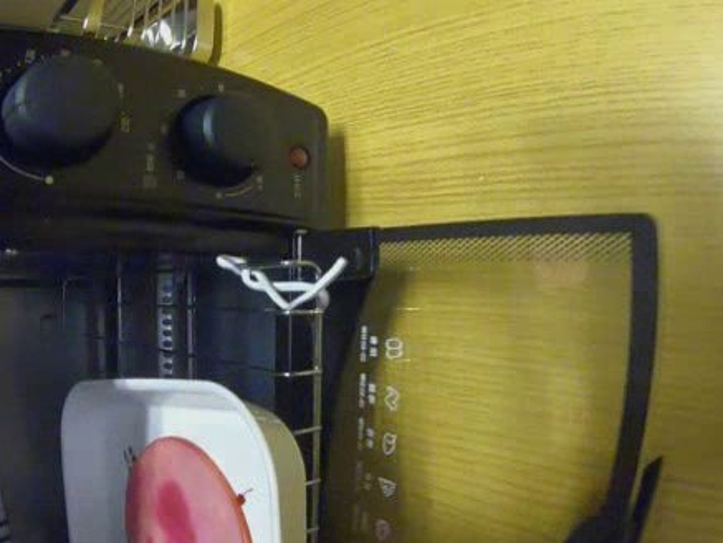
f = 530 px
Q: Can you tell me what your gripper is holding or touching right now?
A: I can't clearly see my gripper holding or touching anything in this view.
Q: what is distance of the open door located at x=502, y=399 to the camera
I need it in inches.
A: 7.5 inches
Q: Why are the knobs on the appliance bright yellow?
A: The knobs aren't yellow; they are black.
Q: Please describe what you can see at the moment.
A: I see a black toaster oven with its glass door open on a wood-grain surface, with a white dish and a pink, red-edged object at the oven's opening.
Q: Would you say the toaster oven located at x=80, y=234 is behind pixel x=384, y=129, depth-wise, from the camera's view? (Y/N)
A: N
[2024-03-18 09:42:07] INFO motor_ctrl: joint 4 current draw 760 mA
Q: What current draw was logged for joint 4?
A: The logged current draw for joint 4 was 760 mA.
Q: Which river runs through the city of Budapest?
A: The Danube runs through Budapest.
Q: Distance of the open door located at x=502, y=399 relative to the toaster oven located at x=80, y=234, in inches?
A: 6.3 inches
